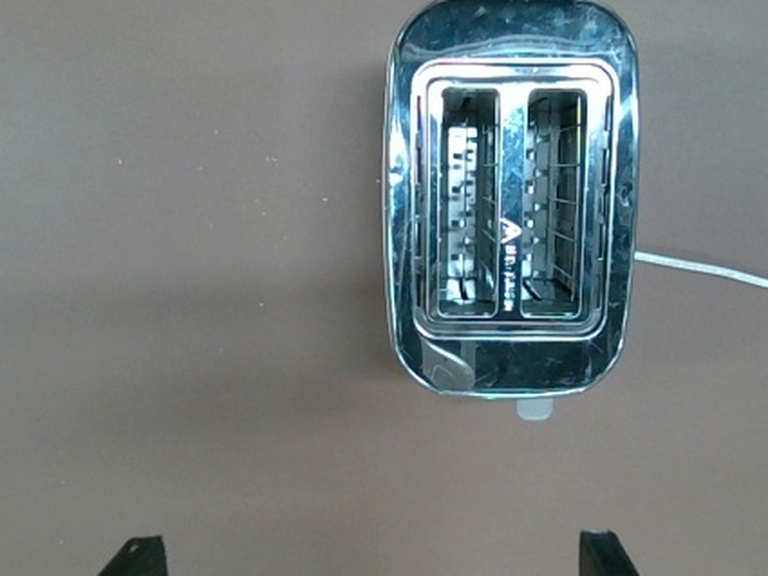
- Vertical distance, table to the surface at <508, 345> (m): 0.179
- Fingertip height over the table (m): 0.455
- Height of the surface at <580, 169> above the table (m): 0.169
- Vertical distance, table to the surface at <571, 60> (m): 0.181
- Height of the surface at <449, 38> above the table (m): 0.183
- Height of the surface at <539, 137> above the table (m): 0.131
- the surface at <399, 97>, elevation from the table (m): 0.180
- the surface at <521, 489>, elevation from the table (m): 0.000
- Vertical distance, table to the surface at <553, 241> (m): 0.124
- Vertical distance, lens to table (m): 0.607
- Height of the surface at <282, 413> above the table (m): 0.000
